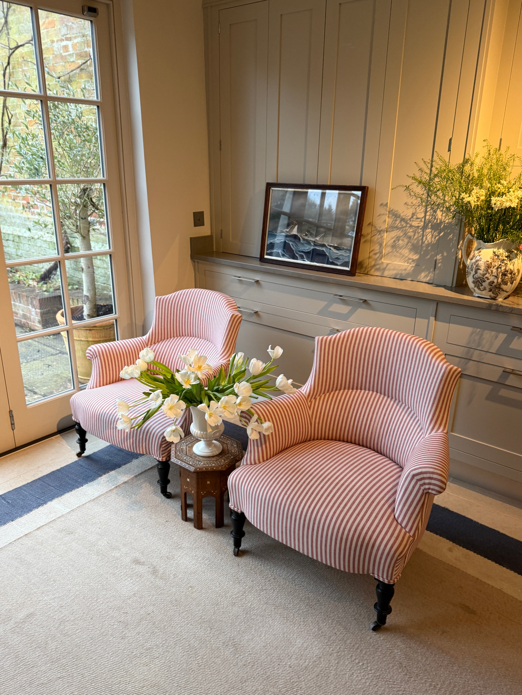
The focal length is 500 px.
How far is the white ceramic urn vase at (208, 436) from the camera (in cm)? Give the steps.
Edge pixels: (198, 407), (198, 455)
Physical size ≈ 19.8 cm
Size in the image = 455 − 407 = 48 px
Distance = focal length × physical size / size in the image = 500 × 19.8 / 48 = 206.2 cm
